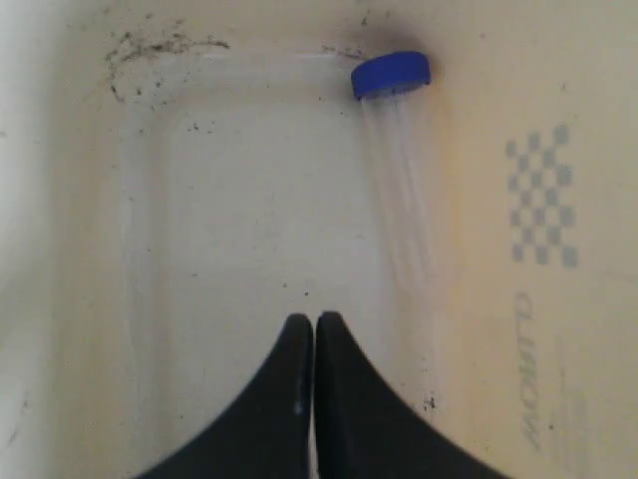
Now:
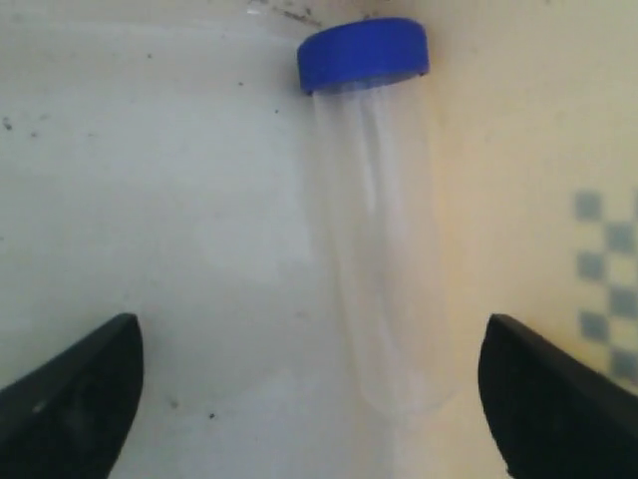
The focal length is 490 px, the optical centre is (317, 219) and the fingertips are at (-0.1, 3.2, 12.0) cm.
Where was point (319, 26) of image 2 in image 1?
[364, 59]
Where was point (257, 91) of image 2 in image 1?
[330, 102]
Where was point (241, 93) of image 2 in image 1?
[321, 104]
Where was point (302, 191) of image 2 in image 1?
[358, 161]
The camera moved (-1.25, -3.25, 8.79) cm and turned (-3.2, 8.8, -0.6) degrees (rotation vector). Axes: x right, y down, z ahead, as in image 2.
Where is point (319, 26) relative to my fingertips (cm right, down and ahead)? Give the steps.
Match in image 1: (364, 59)
Lens distortion: small
With the camera's turn undone = (364, 59) rotated by (3.2, -8.8, 0.6) degrees = (291, 29)
Disparity in x = 291 - 319 = -28 px
Pixels from centre = 291 - 317 = -26 px
Depth = (focal length * move right - pixels from centre * move ahead) / disparity = (490 * (-1.25) - (-26) * 8.79) / (-28) = (-612.5 - (-228.54)) / (-28) = -383.96 / (-28) = 13.7 cm
Right of the camera = (x - centre x) * depth / focal length = (319 - 317) * 13.7 / 490 = 0.1 cm
Down from the camera = (y - centre y) * depth / focal length = (26 - 219) * 13.7 / 490 = -5.4 cm
From the fingertips = (right, down, depth) - fingertips = (0.1, -5.4, 13.7) - (-0.1, 3.2, 12.0) = (0.2, -8.6, 1.7) cm
If I closed now, would that point be between the fingertips? no
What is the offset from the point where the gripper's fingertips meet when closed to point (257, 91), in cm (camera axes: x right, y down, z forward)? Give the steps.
Match in image 1: (330, 102)
Lens distortion: small
With the camera's turn undone = (330, 102) rotated by (3.2, -8.8, 0.6) degrees = (255, 71)
Disparity in y = 71 - 91 = -20 px
Pixels from centre = 71 - 219 = -148 px
Depth = (focal length * move down - pixels from centre * move ahead) / disparity = (490 * (-3.25) - (-148) * 8.79) / (-20) = (-1592.5 - (-1300.92)) / (-20) = -291.58 / (-20) = 14.6 cm
Right of the camera = (x - centre x) * depth / focal length = (257 - 317) * 14.6 / 490 = -1.8 cm
Down from the camera = (y - centre y) * depth / focal length = (91 - 219) * 14.6 / 490 = -3.8 cm
From the fingertips = (right, down, depth) - fingertips = (-1.8, -3.8, 14.6) - (-0.1, 3.2, 12.0) = (-1.7, -7.0, 2.6) cm
If I closed now, would that point be between the fingertips? no
